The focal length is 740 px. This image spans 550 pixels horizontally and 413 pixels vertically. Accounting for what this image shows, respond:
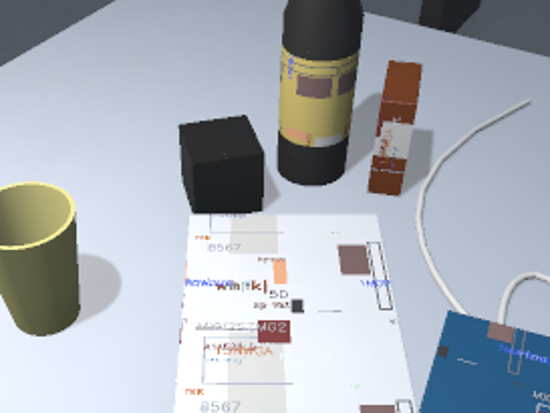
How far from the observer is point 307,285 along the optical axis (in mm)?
537

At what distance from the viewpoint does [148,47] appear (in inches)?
32.97

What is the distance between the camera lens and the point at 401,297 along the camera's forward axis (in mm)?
544

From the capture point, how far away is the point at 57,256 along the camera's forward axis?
458mm

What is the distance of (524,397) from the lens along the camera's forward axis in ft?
0.922

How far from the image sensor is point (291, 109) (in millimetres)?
608

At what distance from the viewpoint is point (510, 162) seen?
2.230ft

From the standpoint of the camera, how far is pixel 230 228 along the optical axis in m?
0.584
